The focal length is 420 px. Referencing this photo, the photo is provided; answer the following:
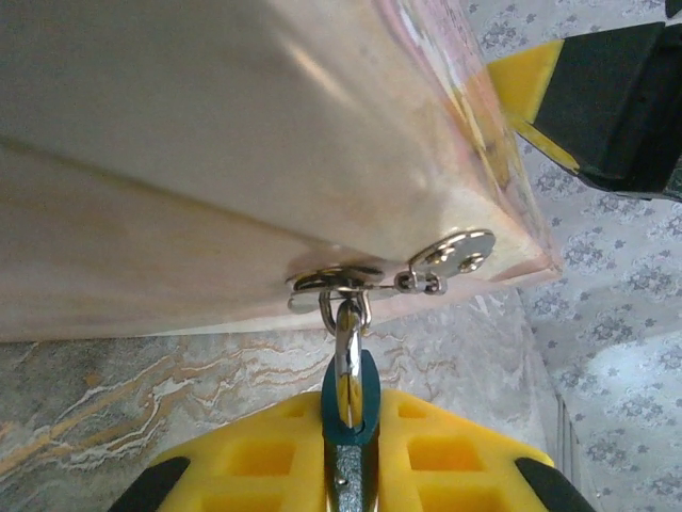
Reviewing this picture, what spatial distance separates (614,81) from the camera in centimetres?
15.6

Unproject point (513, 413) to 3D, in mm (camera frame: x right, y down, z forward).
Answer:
(153, 138, 364)

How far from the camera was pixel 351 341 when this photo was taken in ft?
0.251

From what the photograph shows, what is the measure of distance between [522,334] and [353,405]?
1.638 ft

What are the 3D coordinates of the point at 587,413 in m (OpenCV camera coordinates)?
(0.361, 0.228, 0.600)

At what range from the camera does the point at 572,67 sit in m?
0.162

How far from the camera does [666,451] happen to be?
561mm

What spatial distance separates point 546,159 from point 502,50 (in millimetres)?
176

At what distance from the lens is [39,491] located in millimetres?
73

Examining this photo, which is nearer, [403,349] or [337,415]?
[337,415]

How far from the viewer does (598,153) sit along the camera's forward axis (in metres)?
0.168

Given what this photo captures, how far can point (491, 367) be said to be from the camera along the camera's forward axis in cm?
35.3

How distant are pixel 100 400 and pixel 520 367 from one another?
44.8 centimetres

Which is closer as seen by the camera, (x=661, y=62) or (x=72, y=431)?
(x=72, y=431)

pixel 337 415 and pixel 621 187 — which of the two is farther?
pixel 621 187

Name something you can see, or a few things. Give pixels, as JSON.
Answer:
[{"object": "ring", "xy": [343, 316]}, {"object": "pink book", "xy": [213, 160]}]

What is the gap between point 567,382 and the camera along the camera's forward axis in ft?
1.999
